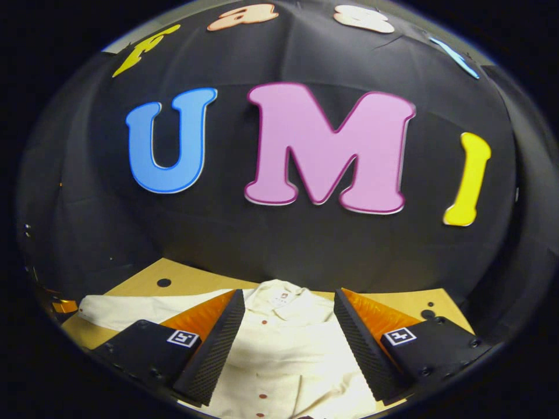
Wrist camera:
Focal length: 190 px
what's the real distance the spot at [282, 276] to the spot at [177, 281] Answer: 357 mm
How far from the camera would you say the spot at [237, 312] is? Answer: 115 mm
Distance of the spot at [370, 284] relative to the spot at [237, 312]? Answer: 494 mm
